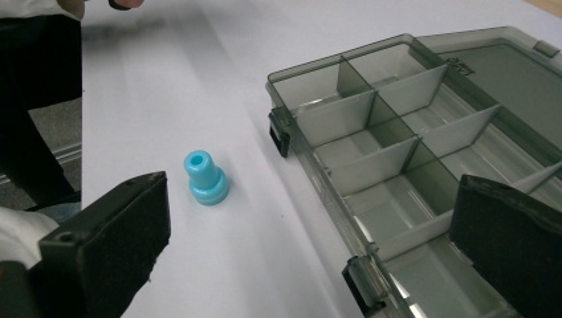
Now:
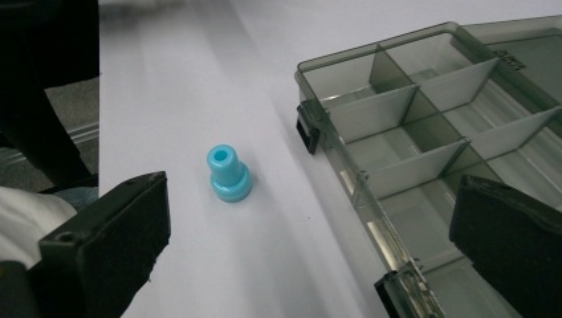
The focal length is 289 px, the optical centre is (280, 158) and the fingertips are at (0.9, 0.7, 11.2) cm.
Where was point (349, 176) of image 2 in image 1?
[316, 175]
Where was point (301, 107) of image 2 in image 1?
[272, 114]
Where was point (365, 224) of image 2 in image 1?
[333, 219]
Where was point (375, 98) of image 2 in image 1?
[339, 103]
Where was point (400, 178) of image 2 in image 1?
[364, 174]
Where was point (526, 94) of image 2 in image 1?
[473, 96]
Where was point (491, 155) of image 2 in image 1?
[446, 151]
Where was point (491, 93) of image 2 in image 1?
[446, 96]
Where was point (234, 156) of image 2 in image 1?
[210, 160]
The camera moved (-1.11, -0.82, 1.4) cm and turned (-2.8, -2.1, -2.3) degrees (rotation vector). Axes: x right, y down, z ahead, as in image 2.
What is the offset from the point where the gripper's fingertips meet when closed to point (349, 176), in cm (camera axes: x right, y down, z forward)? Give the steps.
Same point in image 1: (316, 175)
Lens distortion: small
With the camera's turn undone = (316, 175) rotated by (2.8, 2.1, 2.3) degrees = (326, 163)
Shift in x = 326 - 349 = -23 px
Pixels from centre = 326 - 280 = 46 px
Depth = (focal length · move right - pixels from centre · move ahead) / shift = (289 · (-1.11) - 46 · 1.4) / (-23) = (-320.79 - 64.4) / (-23) = -385.19 / (-23) = 16.7 cm
Right of the camera = (x - centre x) · depth / focal length = (349 - 280) · 16.7 / 289 = 4.0 cm
Down from the camera = (y - centre y) · depth / focal length = (176 - 158) · 16.7 / 289 = 1.0 cm
Offset = (right, down, depth) - fingertips = (4.0, 1.0, 16.7) - (0.9, 0.7, 11.2) = (3.1, 0.3, 5.5) cm
Between the fingers? no
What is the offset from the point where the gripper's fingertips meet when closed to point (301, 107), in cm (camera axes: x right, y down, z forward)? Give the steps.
Same point in image 1: (272, 114)
Lens distortion: small
With the camera's turn undone = (272, 114) rotated by (2.8, 2.1, 2.3) degrees = (285, 99)
Shift in x = 285 - 301 = -16 px
Pixels from centre = 285 - 280 = 5 px
Depth = (focal length · move right - pixels from centre · move ahead) / shift = (289 · (-1.11) - 5 · 1.4) / (-16) = (-320.79 - 7) / (-16) = -327.79 / (-16) = 20.5 cm
Right of the camera = (x - centre x) · depth / focal length = (301 - 280) · 20.5 / 289 = 1.5 cm
Down from the camera = (y - centre y) · depth / focal length = (107 - 158) · 20.5 / 289 = -3.6 cm
Offset = (right, down, depth) - fingertips = (1.5, -3.6, 20.5) - (0.9, 0.7, 11.2) = (0.6, -4.3, 9.3) cm
Between the fingers? no
